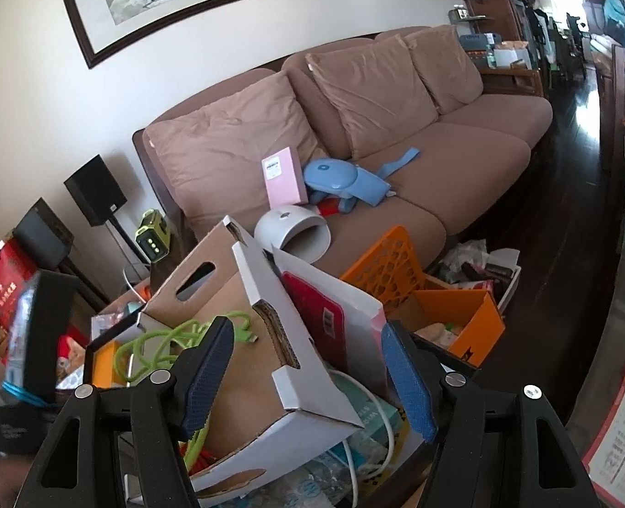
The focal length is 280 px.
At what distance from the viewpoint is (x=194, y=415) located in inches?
2.82

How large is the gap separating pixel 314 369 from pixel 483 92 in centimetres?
188.1

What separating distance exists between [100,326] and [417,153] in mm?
1222

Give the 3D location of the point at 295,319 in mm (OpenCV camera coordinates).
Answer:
(-12, 46, 195)

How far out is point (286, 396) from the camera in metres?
0.113

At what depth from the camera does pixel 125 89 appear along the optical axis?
2.723 ft

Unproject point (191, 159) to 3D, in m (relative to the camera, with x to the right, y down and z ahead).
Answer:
(-0.395, -0.309, 0.827)

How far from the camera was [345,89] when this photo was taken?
1.005m

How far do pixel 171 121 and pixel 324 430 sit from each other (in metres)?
1.021

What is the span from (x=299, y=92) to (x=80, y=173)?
0.891 metres

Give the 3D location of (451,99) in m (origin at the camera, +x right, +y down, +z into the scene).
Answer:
(0.725, -0.791, 1.176)

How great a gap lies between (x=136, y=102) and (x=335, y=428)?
1276 mm

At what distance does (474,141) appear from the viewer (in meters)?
0.880

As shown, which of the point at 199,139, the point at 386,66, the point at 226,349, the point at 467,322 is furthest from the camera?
the point at 386,66

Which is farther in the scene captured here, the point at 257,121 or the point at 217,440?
the point at 257,121

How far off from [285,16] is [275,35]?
131mm

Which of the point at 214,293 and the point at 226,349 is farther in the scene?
the point at 214,293

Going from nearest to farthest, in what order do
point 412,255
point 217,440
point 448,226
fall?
point 217,440 → point 412,255 → point 448,226

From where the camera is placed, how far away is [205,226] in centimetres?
84.5

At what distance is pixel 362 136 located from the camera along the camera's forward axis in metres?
1.044

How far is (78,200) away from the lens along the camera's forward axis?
0.771m

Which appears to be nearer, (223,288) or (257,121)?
(223,288)

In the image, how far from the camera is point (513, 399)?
70mm
